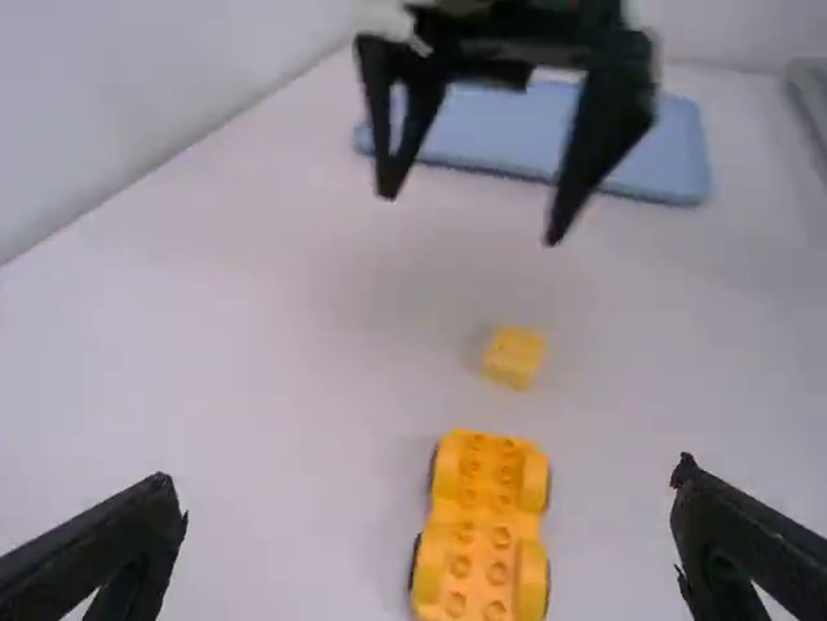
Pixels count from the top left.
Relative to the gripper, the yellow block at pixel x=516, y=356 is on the right.
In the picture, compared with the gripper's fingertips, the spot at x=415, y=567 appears lower.
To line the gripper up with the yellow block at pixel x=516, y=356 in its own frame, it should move 5.7 cm to the right and 9.0 cm down.
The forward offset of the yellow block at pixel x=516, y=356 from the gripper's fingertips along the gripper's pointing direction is 20.3 cm.
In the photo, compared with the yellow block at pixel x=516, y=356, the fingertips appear lower.
